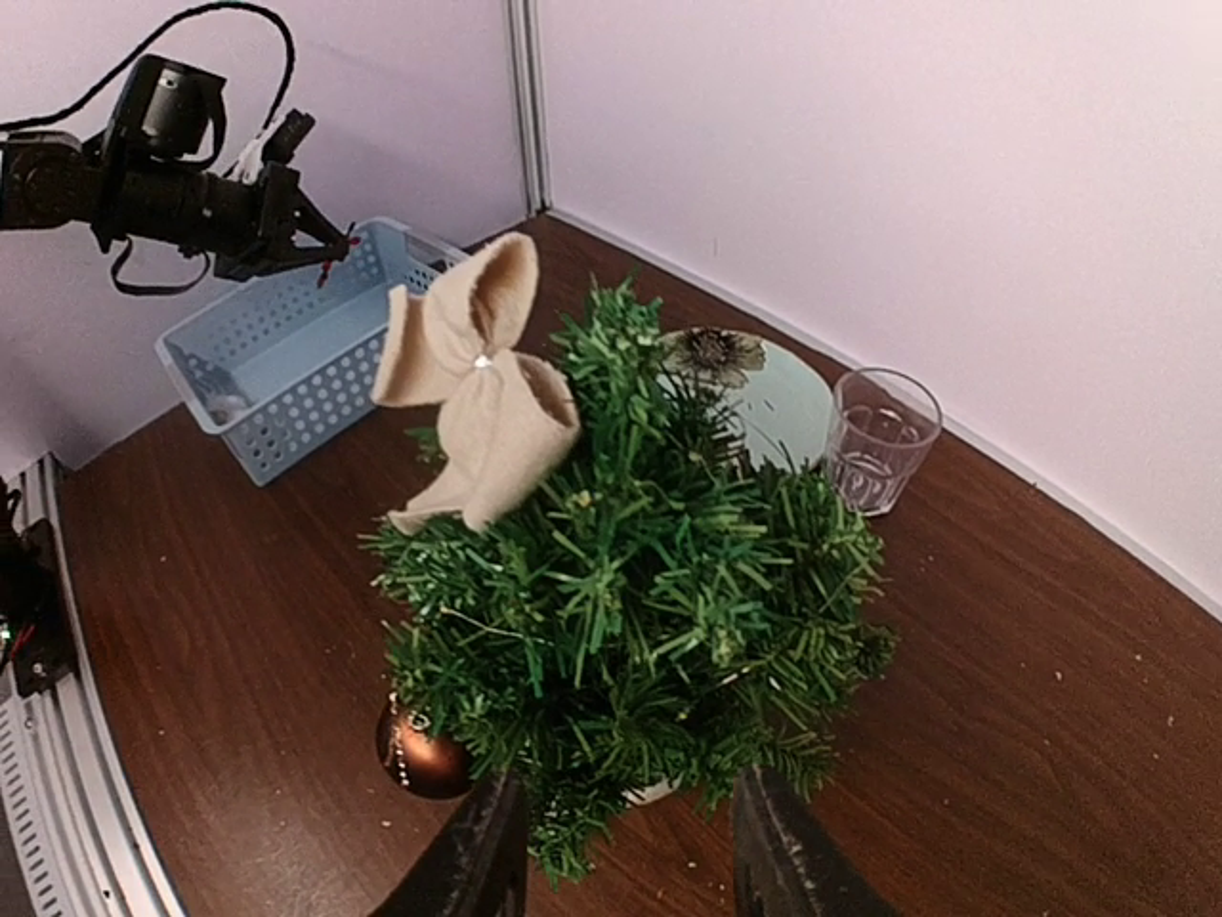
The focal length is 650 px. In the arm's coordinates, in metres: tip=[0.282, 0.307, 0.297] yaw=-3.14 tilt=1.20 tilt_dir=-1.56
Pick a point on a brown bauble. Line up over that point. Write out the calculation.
Brown bauble: pixel (430, 768)
Where the gripper would land: below the picture
Error right in the picture ≈ -0.076 m
Error up in the picture ≈ 0.043 m
Picture right, in the arm's axes = (cos(yaw), sin(yaw)) = (cos(-3.14), sin(-3.14)) = (-1.000, -0.002)
Picture up, in the arm's axes = (-sin(yaw), cos(yaw)) = (0.002, -1.000)
Move = error right · picture right + error up · picture up = -0.076 · (-1.000, -0.002) + 0.043 · (0.002, -1.000) = (0.076, -0.043) m
Target = tip + move = (0.282, 0.307) + (0.076, -0.043) = (0.358, 0.264) m
Distance to move = √(0.076² + (-0.043)²) = 0.087 m
Lined up before the move (within 0.02 m)? 0.087 ≥ 0.02, so no
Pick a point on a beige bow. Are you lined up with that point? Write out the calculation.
Beige bow: pixel (506, 421)
Where the gripper would land: below the picture
Error right in the picture ≈ -0.032 m
Error up in the picture ≈ 0.101 m
Picture right, in the arm's axes = (cos(yaw), sin(yaw)) = (cos(-3.14), sin(-3.14)) = (-1.000, -0.002)
Picture up, in the arm's axes = (-sin(yaw), cos(yaw)) = (0.002, -1.000)
Move = error right · picture right + error up · picture up = -0.032 · (-1.000, -0.002) + 0.101 · (0.002, -1.000) = (0.032, -0.101) m
Target = tip + move = (0.282, 0.307) + (0.032, -0.101) = (0.314, 0.206) m
Distance to move = √(0.032² + (-0.101)²) = 0.106 m
Lined up (within 0.02 m)? 0.106 ≥ 0.02, so no
